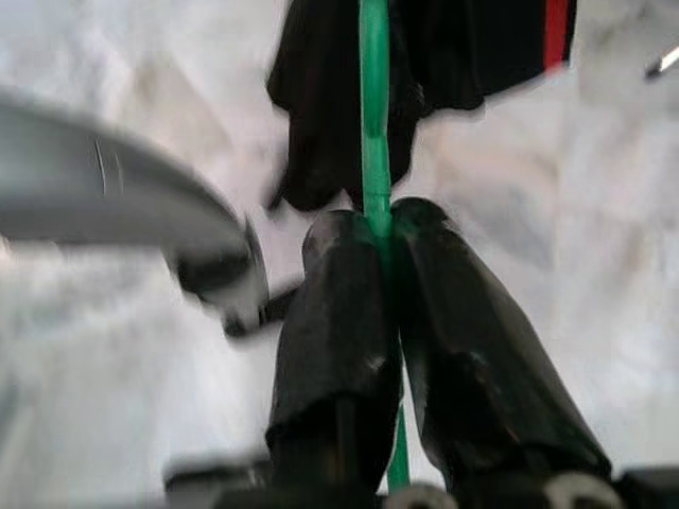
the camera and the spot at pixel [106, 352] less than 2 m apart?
yes
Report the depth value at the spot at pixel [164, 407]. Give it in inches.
Roughly 31.4 in from the viewpoint.
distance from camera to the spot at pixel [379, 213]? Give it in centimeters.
8.9 cm from the camera.
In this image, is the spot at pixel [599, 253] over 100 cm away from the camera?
no
